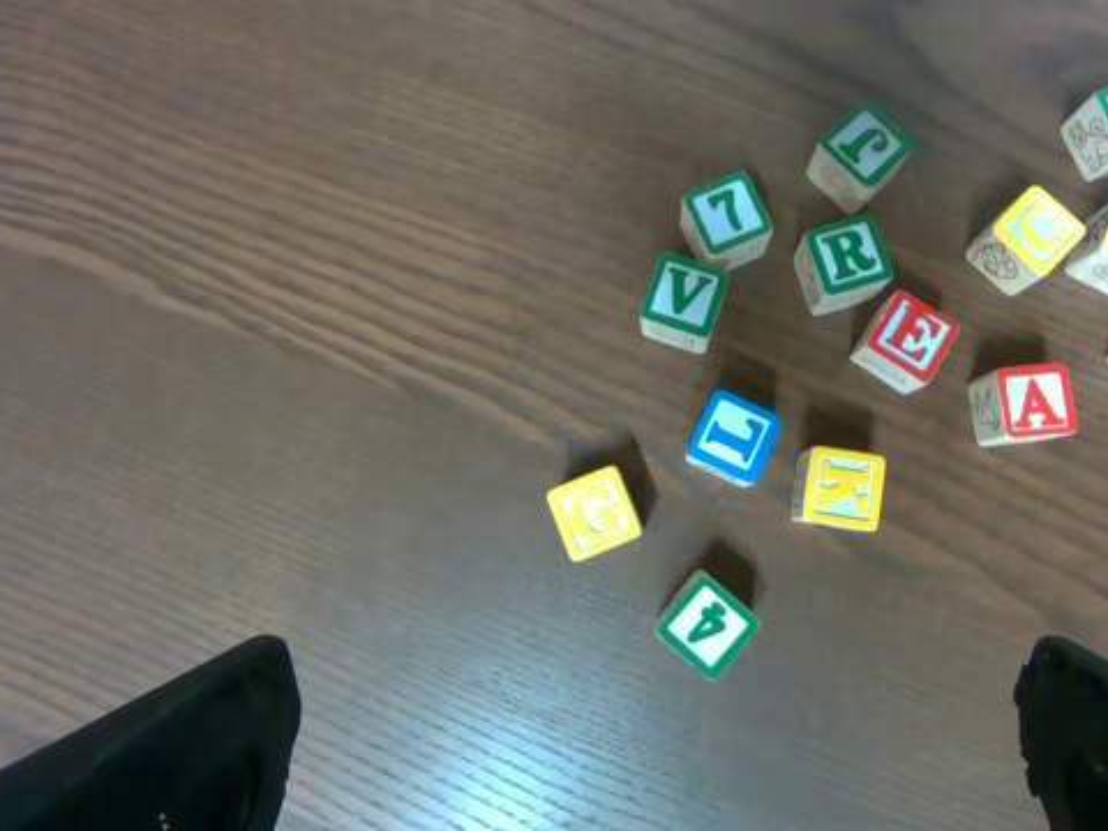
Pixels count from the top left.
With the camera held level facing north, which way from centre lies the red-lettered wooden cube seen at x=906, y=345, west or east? east
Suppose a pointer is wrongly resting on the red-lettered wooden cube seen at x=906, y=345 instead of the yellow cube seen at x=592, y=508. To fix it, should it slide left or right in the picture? left
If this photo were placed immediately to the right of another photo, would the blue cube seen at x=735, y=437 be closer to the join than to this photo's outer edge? no
